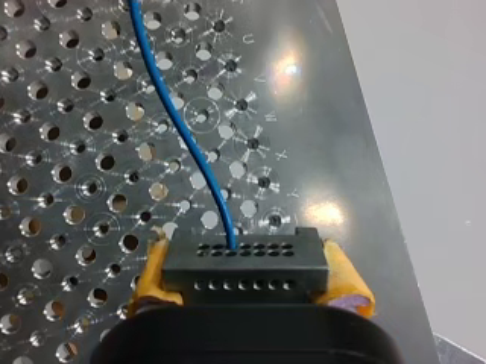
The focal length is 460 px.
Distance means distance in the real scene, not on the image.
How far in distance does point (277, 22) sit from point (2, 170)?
14.9 centimetres

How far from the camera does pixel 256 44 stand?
0.229 m

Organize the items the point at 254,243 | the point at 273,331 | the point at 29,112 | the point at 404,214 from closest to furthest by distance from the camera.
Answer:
1. the point at 273,331
2. the point at 254,243
3. the point at 29,112
4. the point at 404,214

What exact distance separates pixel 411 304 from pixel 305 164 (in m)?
0.088

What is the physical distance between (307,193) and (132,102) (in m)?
0.096

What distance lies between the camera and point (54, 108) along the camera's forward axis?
0.214 metres

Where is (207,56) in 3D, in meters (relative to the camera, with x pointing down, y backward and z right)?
(-0.062, -0.227, -0.018)

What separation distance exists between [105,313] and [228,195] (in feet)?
0.262

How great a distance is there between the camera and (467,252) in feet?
0.795

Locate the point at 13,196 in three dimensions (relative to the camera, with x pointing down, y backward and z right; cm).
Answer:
(0.7, -20.9, -10.5)

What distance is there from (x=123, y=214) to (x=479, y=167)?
7.30 inches

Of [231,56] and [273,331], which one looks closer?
[273,331]

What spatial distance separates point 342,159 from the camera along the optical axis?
0.758ft

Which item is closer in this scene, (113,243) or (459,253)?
(113,243)

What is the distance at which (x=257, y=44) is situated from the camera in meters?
0.229

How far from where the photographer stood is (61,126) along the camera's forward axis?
214 mm

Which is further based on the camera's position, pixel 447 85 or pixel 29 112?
pixel 447 85

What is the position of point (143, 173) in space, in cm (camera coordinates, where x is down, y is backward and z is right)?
(-0.4, -21.7, -4.7)

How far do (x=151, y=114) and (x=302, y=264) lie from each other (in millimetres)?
138

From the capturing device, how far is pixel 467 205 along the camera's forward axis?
0.243 meters

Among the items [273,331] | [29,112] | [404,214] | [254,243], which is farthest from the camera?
[404,214]

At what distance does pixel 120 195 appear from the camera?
215mm

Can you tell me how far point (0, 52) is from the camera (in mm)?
212
